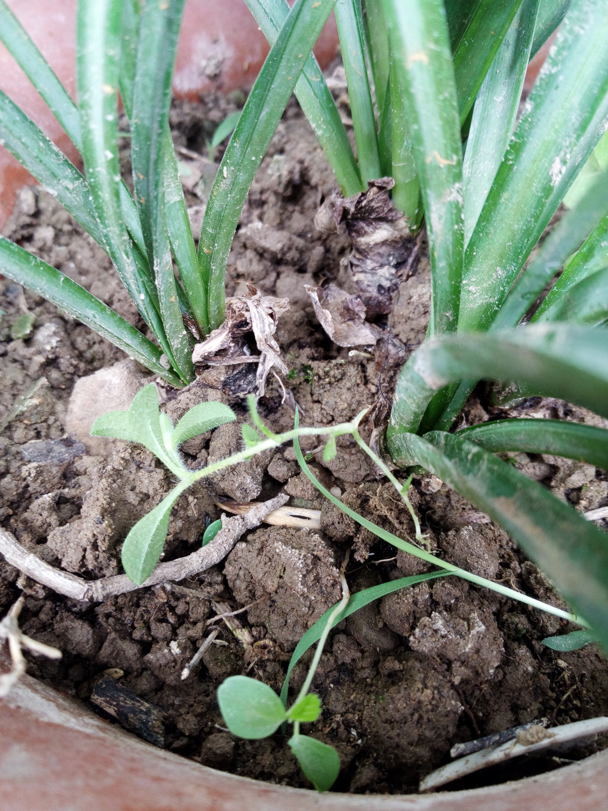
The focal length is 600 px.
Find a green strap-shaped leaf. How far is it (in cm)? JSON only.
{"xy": [183, 239], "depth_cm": 21.6}
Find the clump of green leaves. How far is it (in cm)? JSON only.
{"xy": [272, 713], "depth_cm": 15.7}
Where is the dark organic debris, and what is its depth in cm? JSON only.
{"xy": [370, 242], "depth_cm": 26.6}
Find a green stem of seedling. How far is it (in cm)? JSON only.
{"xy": [422, 552], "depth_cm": 19.2}
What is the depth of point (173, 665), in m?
0.199
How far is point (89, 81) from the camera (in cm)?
15.4
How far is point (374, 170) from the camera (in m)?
0.264
